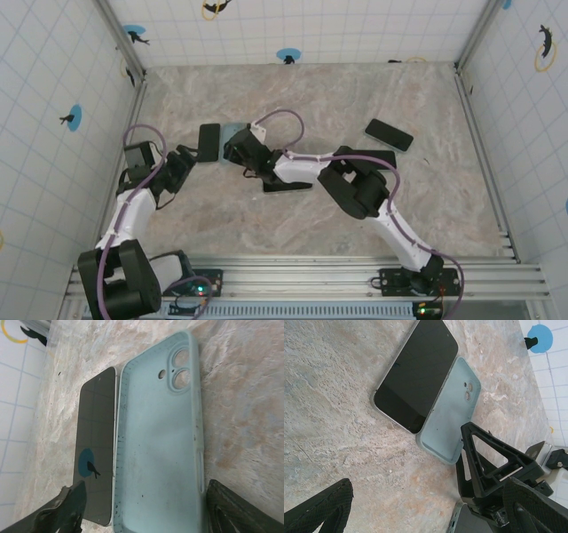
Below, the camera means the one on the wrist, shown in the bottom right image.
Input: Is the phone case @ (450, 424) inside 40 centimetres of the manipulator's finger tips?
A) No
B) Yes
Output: B
